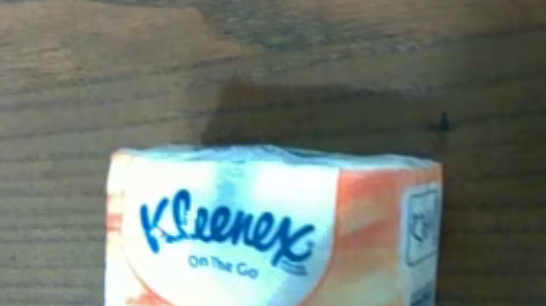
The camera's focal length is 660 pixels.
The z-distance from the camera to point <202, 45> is 137 millimeters.
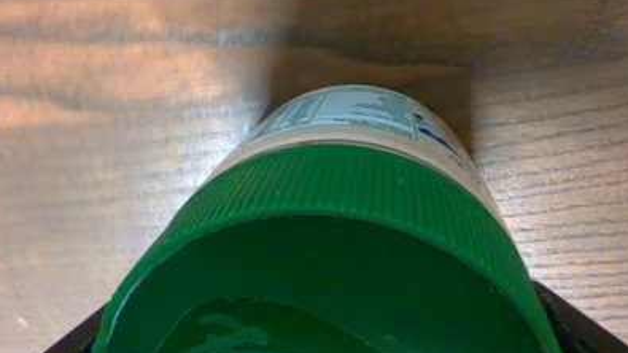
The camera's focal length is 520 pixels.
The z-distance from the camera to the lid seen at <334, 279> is 60 millimeters.
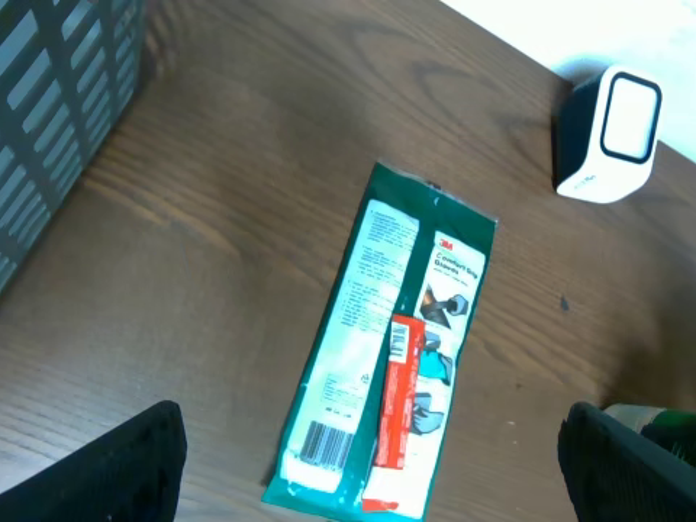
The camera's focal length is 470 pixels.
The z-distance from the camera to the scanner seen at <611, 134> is 456 millimeters.
